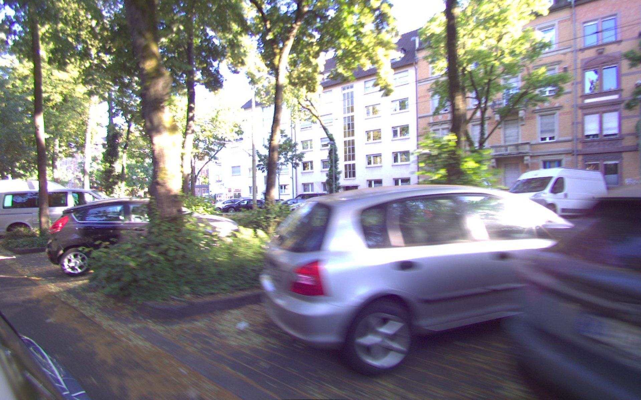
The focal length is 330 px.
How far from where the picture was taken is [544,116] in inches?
1084

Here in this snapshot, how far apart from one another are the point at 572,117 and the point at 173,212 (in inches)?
1235

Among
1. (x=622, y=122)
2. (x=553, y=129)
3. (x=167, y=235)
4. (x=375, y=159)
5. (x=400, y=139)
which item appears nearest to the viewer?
(x=167, y=235)

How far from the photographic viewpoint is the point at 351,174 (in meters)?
39.4

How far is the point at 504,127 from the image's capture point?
2941 cm

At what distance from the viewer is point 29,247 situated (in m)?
10.1

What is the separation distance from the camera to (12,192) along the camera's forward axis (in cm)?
1259

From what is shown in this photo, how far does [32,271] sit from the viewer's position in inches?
285

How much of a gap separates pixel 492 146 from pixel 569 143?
2506cm

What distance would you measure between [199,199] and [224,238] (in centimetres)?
75

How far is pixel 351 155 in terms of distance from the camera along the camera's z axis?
1552 inches

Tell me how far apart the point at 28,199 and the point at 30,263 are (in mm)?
6032

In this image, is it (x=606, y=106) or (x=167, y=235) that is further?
(x=606, y=106)

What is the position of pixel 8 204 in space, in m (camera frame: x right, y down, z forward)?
(-11.42, 0.20, 12.38)

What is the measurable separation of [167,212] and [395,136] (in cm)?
3653

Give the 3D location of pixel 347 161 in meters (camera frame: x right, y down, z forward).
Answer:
(3.78, -4.31, 39.58)

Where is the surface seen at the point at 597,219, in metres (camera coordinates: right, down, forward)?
(1.54, 0.11, 1.82)

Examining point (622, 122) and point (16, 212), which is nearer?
point (16, 212)

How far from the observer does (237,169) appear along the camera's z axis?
52.2 m

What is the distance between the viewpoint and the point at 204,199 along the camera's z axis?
5389 mm

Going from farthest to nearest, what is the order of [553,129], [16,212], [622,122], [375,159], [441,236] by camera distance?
[375,159], [553,129], [622,122], [16,212], [441,236]

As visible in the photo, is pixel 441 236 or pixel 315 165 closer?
pixel 441 236

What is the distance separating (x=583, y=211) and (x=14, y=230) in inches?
597
